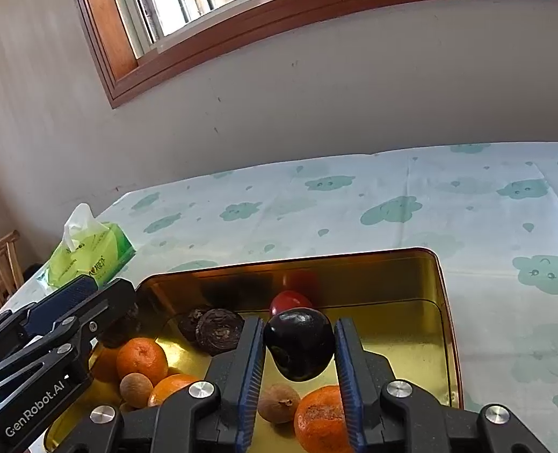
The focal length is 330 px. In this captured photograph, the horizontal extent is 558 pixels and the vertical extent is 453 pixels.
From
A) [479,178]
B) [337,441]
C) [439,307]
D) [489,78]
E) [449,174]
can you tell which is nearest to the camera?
[337,441]

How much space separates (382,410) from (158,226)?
492 mm

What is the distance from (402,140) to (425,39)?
0.19 meters

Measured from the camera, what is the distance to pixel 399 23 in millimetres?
441

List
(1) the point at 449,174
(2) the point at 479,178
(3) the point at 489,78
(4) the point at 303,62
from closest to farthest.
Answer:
(2) the point at 479,178 → (1) the point at 449,174 → (3) the point at 489,78 → (4) the point at 303,62

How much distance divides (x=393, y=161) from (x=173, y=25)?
32.21 inches

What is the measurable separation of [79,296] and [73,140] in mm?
1093

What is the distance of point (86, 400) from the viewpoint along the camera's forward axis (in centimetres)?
18.8

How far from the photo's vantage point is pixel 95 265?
38.2 cm

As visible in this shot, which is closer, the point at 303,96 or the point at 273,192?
the point at 273,192

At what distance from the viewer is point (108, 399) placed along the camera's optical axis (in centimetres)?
20.7

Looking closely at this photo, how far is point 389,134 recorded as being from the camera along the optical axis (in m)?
0.56

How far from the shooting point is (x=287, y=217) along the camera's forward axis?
393mm

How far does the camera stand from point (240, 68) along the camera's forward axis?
0.61m

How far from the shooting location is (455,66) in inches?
17.19

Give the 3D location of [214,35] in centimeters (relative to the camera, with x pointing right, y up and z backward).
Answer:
(-13.5, 38.9, -58.4)

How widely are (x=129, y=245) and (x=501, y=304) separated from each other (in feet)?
1.47

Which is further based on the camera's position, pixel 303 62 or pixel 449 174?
pixel 303 62

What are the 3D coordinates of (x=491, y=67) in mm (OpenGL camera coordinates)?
(335, 262, -406)

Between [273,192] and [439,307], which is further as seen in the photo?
[273,192]

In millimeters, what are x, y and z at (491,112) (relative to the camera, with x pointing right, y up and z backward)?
(349, 196, -446)

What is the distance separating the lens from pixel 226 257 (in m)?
0.36

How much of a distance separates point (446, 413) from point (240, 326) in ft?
0.62
